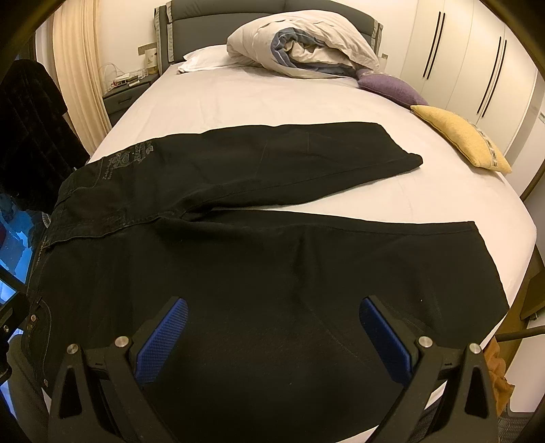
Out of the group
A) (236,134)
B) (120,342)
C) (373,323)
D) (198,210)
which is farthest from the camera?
(236,134)

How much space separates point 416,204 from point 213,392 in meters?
0.473

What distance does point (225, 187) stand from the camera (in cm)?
31.7

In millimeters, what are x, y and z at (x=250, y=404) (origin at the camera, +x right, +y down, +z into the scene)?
(-24, 181, 169)

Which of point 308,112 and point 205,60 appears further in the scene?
point 205,60

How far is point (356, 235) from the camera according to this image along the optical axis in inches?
11.85

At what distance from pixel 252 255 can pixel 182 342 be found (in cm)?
14.0

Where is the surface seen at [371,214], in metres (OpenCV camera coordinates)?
(0.172, -0.036, 0.334)

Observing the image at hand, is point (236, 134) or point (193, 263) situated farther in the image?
point (236, 134)

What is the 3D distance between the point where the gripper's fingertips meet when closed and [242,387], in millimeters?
141

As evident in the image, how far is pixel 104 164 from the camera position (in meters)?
0.367

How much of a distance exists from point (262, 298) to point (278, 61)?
113.9 centimetres

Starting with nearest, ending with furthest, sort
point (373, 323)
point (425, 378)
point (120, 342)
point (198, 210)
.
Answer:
point (425, 378) < point (120, 342) < point (373, 323) < point (198, 210)

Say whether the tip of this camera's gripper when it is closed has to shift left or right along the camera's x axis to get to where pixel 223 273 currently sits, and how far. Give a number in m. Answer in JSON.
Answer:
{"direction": "left", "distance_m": 0.062}

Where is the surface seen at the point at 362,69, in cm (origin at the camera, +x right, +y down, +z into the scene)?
(52.8, -97.1, 86.1)

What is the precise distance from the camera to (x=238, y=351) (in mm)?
204

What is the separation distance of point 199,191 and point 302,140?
0.266 m

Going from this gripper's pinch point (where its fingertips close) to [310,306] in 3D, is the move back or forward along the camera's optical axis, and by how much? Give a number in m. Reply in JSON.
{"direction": "forward", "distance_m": 0.110}

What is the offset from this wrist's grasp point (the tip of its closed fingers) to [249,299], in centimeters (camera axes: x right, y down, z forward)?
(-2.9, 3.9, 10.9)

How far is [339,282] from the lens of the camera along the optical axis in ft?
0.846

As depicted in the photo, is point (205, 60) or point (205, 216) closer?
point (205, 216)

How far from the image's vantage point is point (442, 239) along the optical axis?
1.004ft

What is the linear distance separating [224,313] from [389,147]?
547mm

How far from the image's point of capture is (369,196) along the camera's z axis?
0.358 meters

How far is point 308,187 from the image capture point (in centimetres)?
35.1

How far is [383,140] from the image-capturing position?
1.587 ft

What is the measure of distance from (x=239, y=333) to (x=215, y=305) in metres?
0.044
